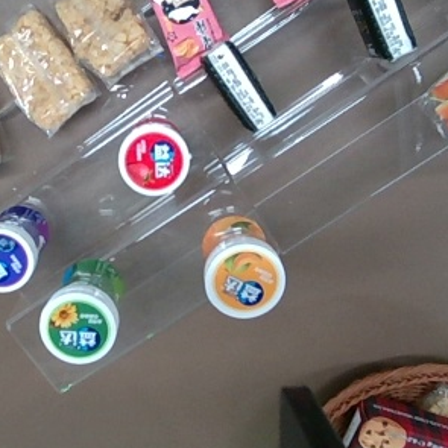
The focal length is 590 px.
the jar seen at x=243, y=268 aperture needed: 0.053 meters
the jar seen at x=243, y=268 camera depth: 0.397 meters
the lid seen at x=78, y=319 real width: 0.056 meters
